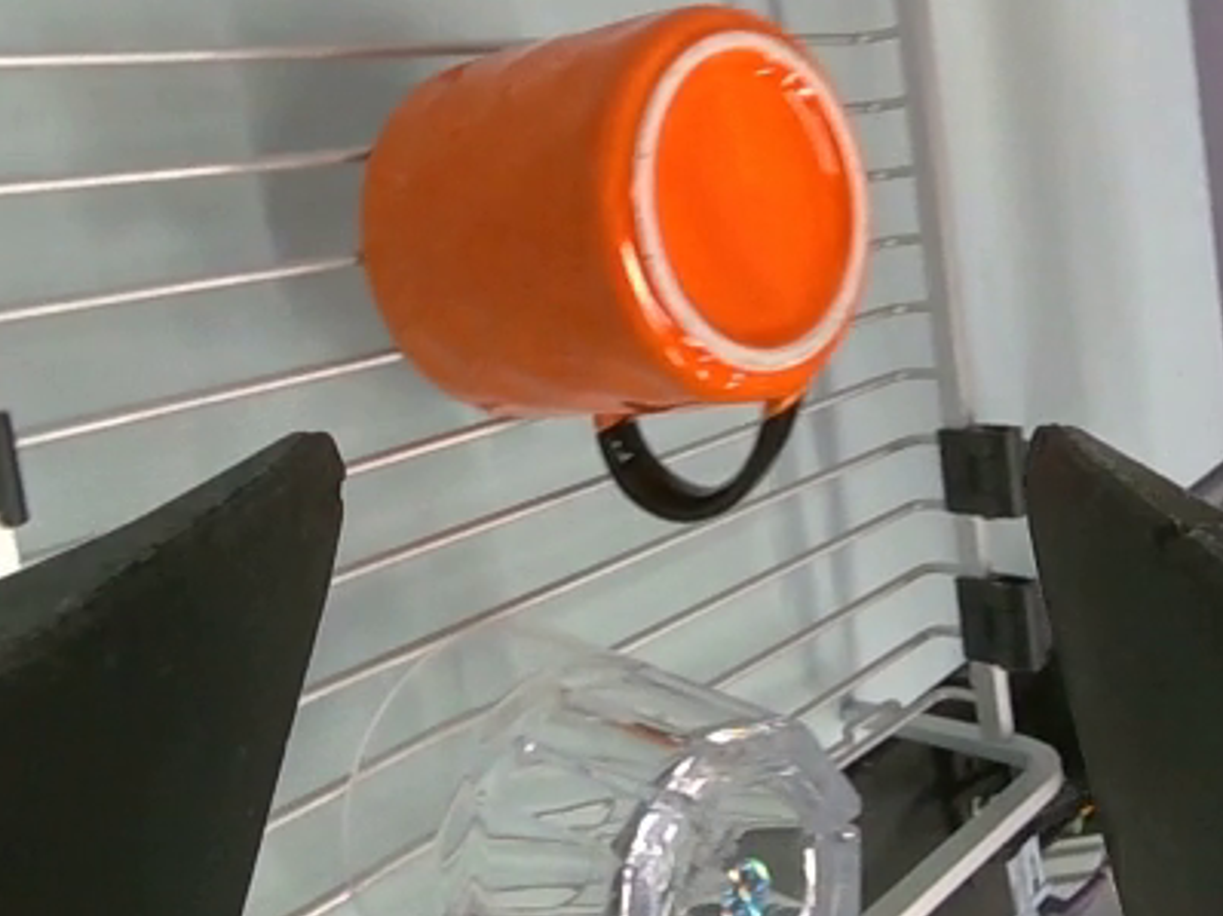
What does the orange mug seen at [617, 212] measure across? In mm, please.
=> My estimate is 112 mm.
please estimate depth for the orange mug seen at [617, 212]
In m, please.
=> Around 0.220 m.
